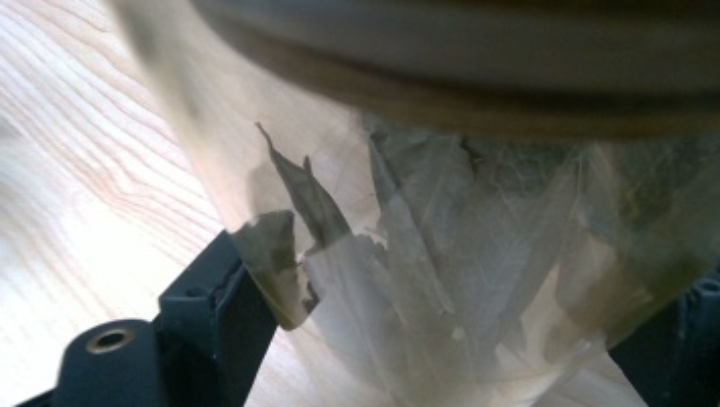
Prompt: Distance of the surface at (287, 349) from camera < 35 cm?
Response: Yes

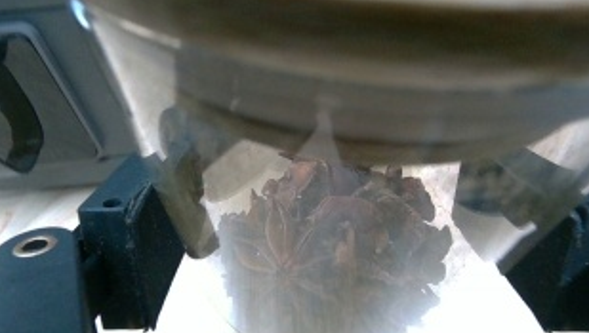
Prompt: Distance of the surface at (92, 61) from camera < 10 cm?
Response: No

